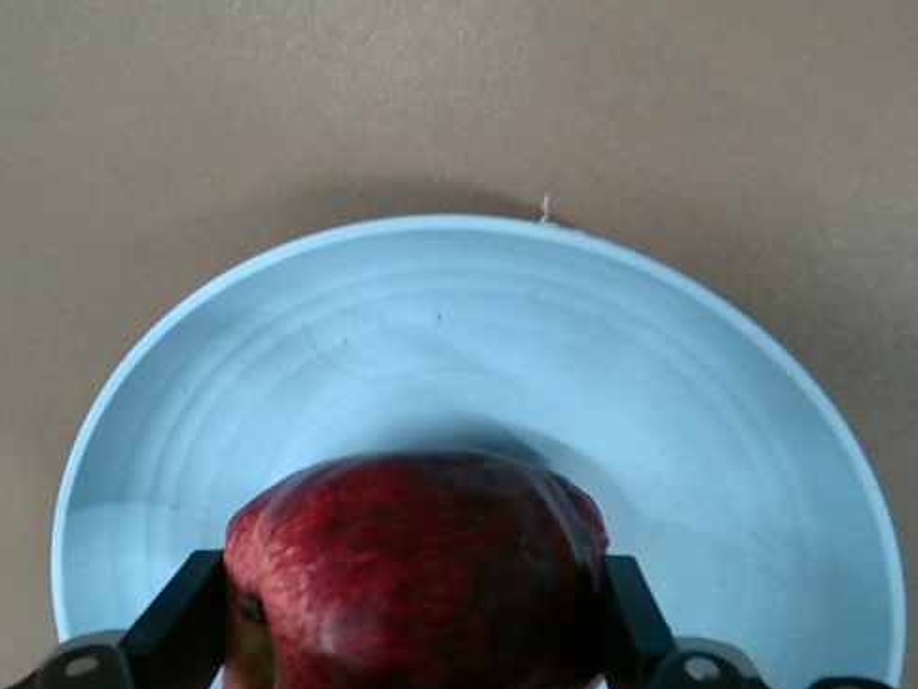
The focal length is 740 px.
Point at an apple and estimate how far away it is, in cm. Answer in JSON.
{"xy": [408, 589], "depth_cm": 12.5}
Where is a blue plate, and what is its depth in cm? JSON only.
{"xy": [511, 336], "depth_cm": 17.1}
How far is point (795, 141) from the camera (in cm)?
16.2
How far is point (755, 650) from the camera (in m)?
0.182
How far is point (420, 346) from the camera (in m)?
0.174
